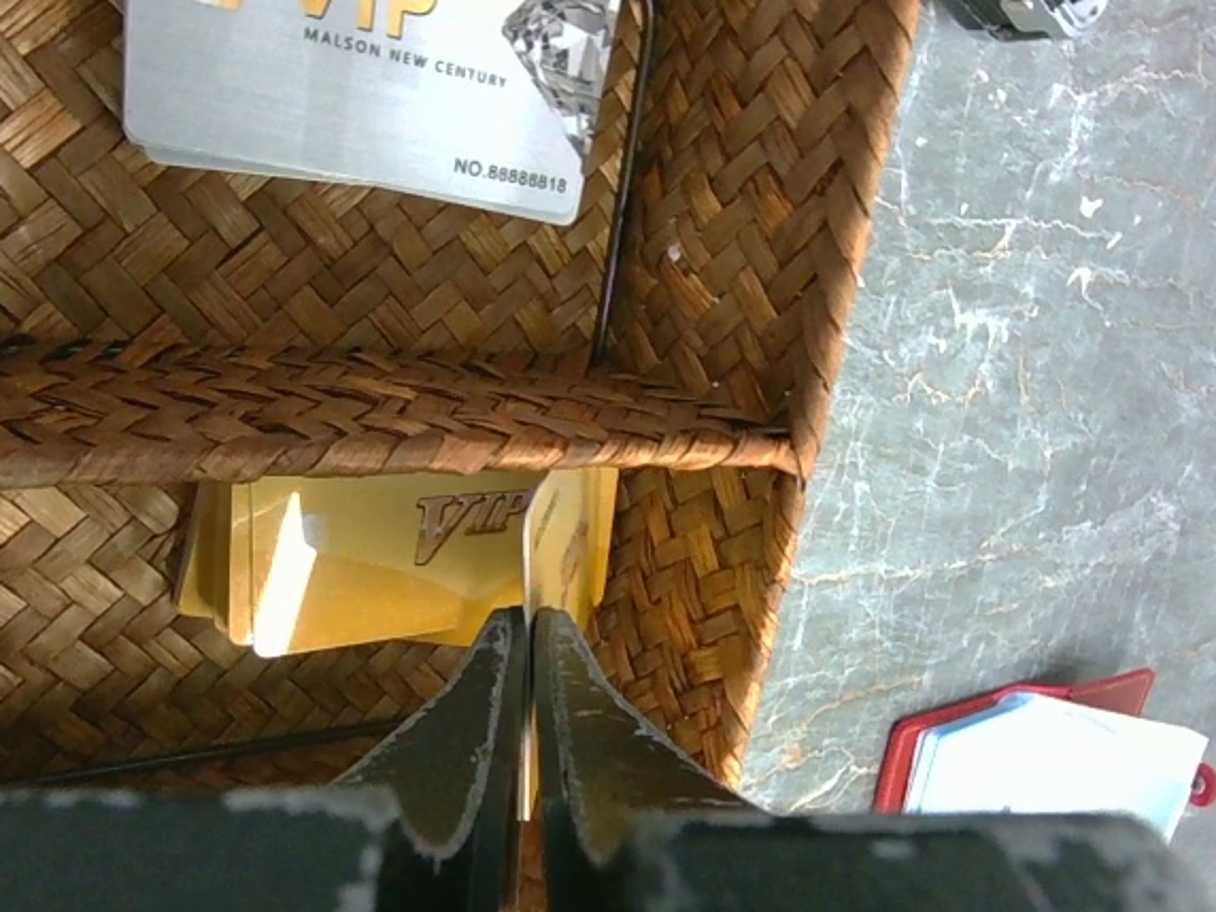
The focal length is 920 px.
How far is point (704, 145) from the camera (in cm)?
19.0
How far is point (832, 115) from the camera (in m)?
0.160
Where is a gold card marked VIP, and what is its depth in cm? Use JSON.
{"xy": [347, 564], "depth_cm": 18.8}
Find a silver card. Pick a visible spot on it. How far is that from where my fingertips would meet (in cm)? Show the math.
Where the fingertips would meet: pixel (529, 628), depth ≈ 14.9 cm
Silver card: pixel (360, 94), depth ≈ 16.1 cm
Forward = object depth - fingertip depth = 16.1 - 14.9 = 1.2 cm
Right of the fingertips ≈ -3.0 cm
Down from the fingertips ≈ -9.2 cm
Distance = sqrt(forward^2 + right^2 + down^2) = sqrt(1.2^2 + (-3.0)^2 + (-9.2)^2) = 9.8 cm
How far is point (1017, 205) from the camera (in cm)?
29.1
